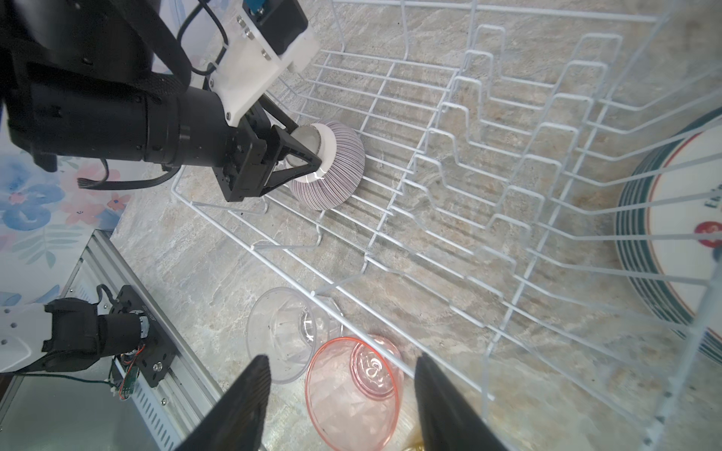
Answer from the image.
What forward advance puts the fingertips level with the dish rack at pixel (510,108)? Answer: About 249 mm
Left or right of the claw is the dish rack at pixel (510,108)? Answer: Right
